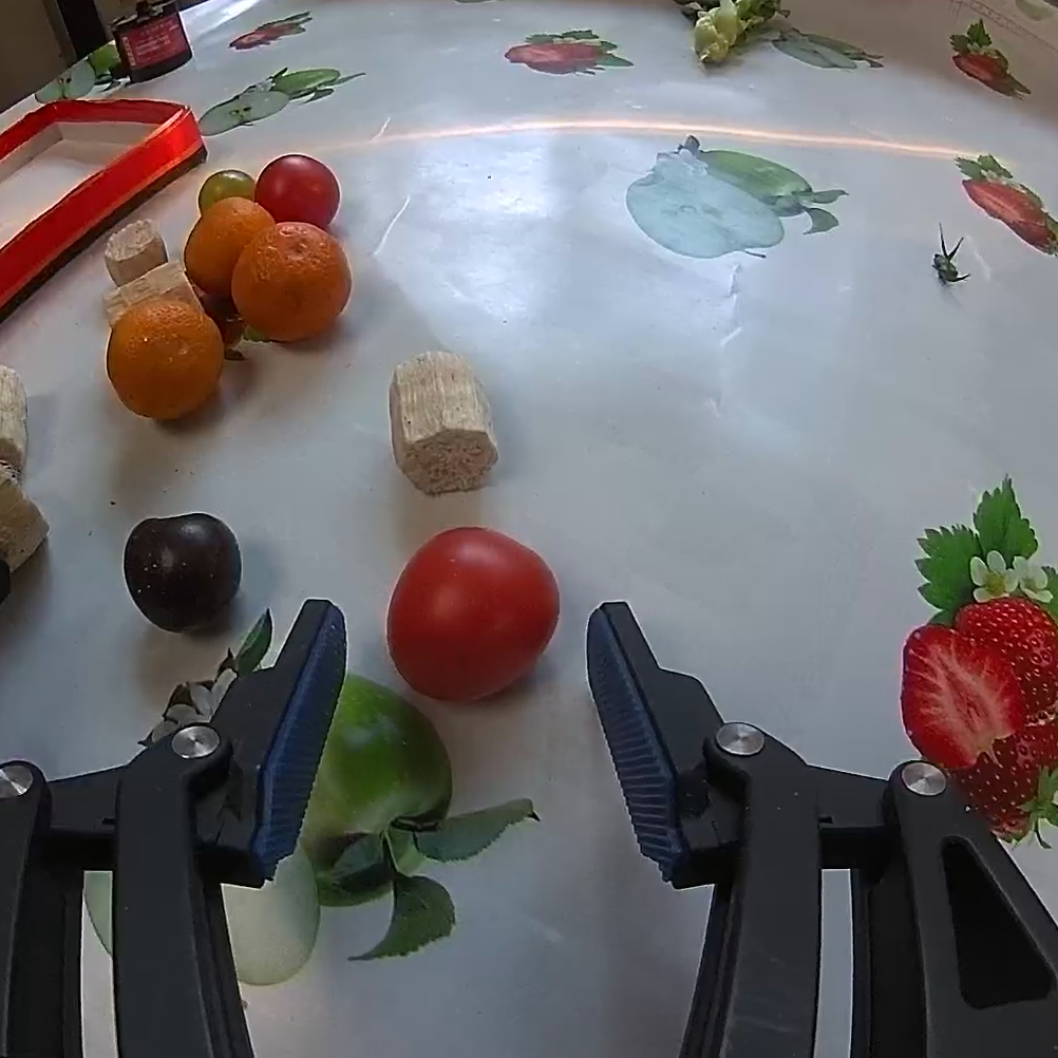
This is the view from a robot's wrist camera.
An instruction says 'move ___ from the red tomato seen at [472, 610] to reach the small dark bottle seen at [149, 34]' in the camera's view. Which word would make it wrong, right or left? Format: JSON

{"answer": "right"}

To push the small dark bottle seen at [149, 34] toward the red tomato seen at [472, 610], which side of the small dark bottle seen at [149, 34] does my hand go on, right or left, from the camera's view? Format: JSON

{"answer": "left"}

A gripper starting at the camera moves straight at a fixed speed. Which of the red tomato seen at [472, 610] or the small dark bottle seen at [149, 34] takes more time to reach? Format: JSON

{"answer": "the small dark bottle"}

